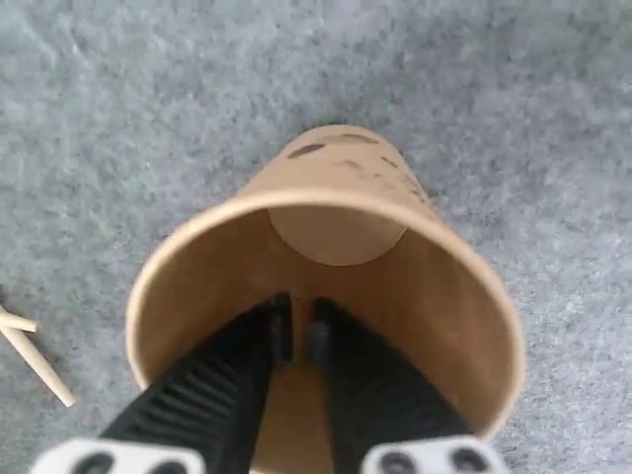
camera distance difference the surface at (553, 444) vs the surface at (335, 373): 12.0 cm
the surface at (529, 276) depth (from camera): 18.1 cm
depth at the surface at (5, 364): 19.0 cm
